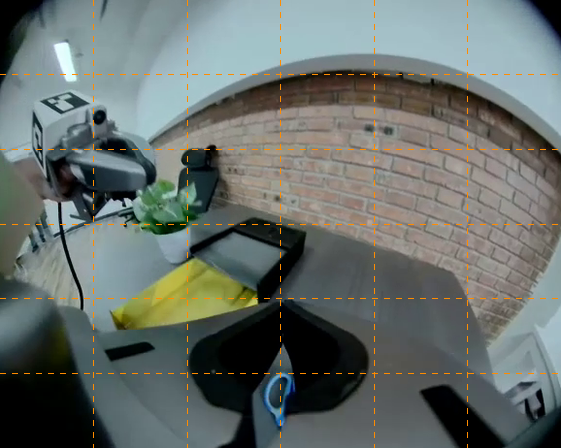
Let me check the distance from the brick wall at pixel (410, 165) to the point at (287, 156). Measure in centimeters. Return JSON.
{"result_cm": 50.5}
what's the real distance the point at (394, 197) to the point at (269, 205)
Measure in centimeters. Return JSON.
{"result_cm": 59.0}
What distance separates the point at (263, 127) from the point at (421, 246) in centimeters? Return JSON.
{"result_cm": 89.4}
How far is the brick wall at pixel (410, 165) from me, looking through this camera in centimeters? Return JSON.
{"result_cm": 38.6}
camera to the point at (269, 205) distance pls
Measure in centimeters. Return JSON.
{"result_cm": 79.7}
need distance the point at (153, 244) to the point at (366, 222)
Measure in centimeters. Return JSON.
{"result_cm": 79.8}
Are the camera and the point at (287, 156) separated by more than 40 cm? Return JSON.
{"result": true}
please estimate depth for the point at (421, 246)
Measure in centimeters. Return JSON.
{"result_cm": 42.1}
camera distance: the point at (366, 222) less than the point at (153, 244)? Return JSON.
{"result": false}
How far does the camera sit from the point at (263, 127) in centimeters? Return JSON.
{"result_cm": 67.8}
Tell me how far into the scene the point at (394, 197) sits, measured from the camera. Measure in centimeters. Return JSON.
{"result_cm": 44.8}
